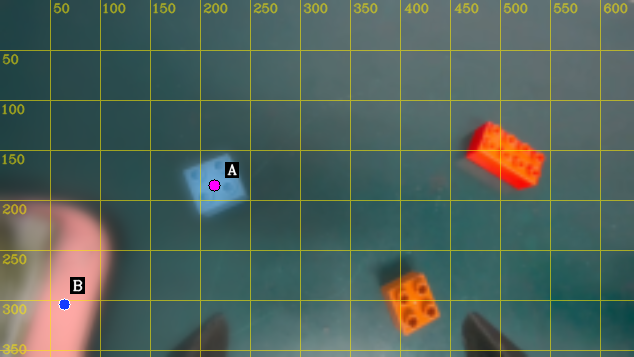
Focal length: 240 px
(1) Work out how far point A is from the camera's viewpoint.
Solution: 7.0 inches
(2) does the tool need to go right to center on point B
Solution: no
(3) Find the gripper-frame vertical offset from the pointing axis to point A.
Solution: 0.6 inches up
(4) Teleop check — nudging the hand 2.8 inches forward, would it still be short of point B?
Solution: no
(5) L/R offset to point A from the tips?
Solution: 3.8 inches left
